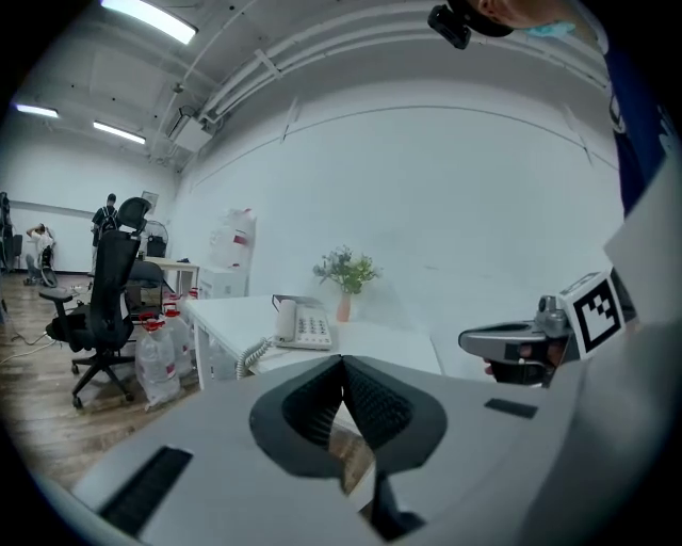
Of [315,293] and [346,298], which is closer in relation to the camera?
[346,298]

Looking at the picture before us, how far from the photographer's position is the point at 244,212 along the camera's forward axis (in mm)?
1163

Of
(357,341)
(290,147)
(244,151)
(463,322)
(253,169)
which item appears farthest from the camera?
(244,151)

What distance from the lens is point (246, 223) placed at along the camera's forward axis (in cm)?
118.6

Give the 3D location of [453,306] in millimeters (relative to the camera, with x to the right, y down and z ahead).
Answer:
(524, 153, 642)

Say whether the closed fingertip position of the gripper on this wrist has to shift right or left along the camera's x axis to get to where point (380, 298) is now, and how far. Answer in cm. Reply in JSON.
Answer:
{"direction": "right", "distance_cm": 20.0}

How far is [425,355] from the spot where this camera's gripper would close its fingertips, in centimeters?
47.9

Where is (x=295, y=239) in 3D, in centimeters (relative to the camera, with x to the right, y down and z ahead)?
(-28.9, -22.5, 103.4)

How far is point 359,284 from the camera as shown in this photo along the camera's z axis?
679 millimetres

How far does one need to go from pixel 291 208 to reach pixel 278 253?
1.089 ft

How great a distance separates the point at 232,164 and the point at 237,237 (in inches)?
51.49

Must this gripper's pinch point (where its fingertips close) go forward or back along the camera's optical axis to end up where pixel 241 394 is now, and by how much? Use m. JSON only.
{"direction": "back", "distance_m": 0.054}

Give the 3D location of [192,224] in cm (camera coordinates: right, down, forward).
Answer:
(-240.6, -80.3, 203.6)

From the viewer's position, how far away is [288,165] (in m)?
1.133

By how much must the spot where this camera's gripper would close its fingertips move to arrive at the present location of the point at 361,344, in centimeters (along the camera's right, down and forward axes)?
(6.3, 17.5, 37.4)

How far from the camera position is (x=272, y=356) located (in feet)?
1.094

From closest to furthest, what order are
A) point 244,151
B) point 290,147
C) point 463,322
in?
point 463,322
point 290,147
point 244,151

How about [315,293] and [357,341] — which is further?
[315,293]

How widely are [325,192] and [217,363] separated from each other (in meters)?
1.285

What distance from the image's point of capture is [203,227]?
1785 mm

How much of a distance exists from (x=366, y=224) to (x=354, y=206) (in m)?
0.137

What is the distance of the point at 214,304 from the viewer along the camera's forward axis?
22.47 inches

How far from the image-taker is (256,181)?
1302mm

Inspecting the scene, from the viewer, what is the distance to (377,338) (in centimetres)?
55.8

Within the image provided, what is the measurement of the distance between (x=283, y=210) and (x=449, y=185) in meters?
1.058

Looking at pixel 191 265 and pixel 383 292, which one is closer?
pixel 383 292

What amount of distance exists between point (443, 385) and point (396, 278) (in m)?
0.740
